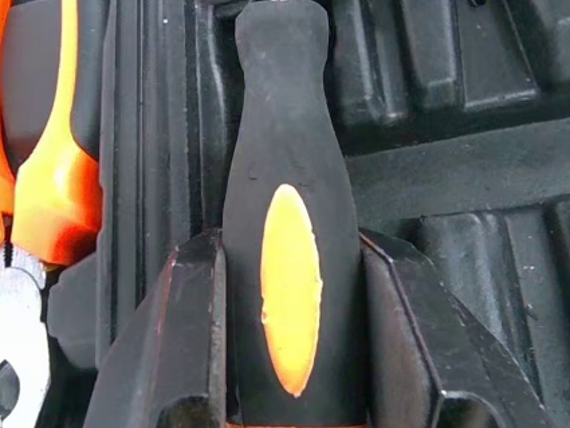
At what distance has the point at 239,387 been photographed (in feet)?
0.26

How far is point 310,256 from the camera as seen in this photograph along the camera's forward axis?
0.08m

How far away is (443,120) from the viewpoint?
10.8 centimetres

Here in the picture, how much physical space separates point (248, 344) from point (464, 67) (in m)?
0.07

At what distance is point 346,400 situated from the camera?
3.04 inches

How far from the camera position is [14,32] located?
0.455 ft

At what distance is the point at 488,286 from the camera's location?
96mm

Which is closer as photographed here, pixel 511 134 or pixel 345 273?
pixel 345 273

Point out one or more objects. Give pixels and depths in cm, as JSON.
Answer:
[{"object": "orange-handled pliers", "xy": [11, 232], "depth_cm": 11.7}, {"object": "black screwdriver", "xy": [290, 259], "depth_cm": 7.9}]

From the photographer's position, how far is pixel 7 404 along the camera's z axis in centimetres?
10.5

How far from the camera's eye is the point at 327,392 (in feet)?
0.25

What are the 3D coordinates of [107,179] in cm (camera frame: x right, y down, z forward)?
(-3.7, -0.7, 10.8)

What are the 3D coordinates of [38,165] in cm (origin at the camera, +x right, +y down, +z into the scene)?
(-5.5, -1.1, 11.4)

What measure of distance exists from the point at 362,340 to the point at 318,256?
0.046 feet

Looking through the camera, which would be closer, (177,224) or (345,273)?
(345,273)

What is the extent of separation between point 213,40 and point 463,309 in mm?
80

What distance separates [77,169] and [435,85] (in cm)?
7.7
